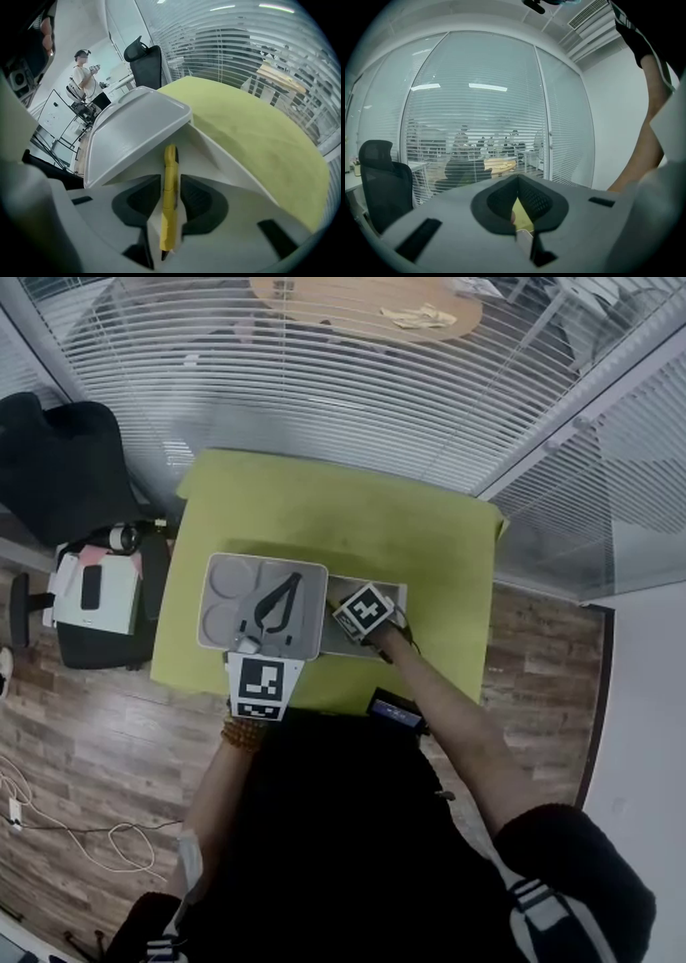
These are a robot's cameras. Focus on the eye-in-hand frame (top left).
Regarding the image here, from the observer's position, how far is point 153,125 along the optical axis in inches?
4.13

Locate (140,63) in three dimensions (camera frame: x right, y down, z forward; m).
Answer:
(-0.259, -0.622, 0.539)

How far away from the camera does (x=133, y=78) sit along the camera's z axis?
851 mm

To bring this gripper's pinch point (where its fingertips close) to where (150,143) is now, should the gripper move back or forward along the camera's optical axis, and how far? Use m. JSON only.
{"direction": "back", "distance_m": 0.022}

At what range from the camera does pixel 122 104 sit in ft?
0.570

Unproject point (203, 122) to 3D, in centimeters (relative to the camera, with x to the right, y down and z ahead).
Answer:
(7.8, -3.1, 18.4)

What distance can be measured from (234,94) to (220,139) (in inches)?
7.74

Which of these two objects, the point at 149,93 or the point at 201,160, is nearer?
the point at 201,160

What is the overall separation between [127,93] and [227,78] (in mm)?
398

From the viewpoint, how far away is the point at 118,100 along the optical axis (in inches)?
8.11

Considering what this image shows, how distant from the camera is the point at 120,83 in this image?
2.755 feet

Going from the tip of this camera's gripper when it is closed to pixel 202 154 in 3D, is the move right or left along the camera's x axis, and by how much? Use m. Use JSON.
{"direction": "right", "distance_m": 0.062}

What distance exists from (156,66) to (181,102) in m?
0.598

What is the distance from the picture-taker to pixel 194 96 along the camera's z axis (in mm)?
254

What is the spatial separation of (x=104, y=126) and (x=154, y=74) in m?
0.609

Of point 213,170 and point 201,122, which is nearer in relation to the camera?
point 213,170

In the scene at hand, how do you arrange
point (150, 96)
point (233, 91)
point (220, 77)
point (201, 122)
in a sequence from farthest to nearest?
point (220, 77) → point (233, 91) → point (201, 122) → point (150, 96)

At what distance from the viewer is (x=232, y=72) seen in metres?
0.226

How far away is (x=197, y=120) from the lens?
191mm

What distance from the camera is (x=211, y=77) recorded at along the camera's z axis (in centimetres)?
32.2

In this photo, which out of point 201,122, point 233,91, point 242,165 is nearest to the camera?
point 242,165

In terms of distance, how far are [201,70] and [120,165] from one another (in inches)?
20.10

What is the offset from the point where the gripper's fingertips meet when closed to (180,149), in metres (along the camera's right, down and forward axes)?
(0.027, -0.026, 0.048)

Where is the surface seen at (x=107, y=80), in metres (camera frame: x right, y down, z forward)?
(-2.241, -1.948, 2.072)

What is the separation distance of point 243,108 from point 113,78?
3622 millimetres

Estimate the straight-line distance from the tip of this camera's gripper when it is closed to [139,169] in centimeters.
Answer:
7.1

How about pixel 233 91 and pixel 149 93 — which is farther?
pixel 233 91
